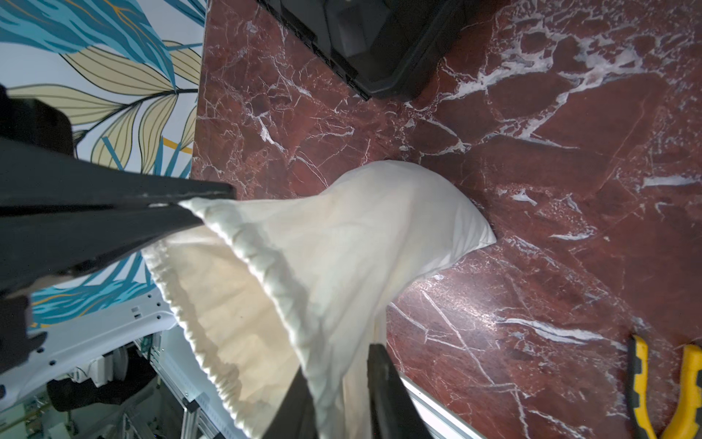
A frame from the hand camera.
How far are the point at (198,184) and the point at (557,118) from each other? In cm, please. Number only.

35

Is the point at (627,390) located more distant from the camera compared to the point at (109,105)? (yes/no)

no

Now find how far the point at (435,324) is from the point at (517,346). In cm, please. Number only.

10

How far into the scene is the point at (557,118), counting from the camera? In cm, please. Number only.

27

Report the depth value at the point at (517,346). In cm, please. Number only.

32

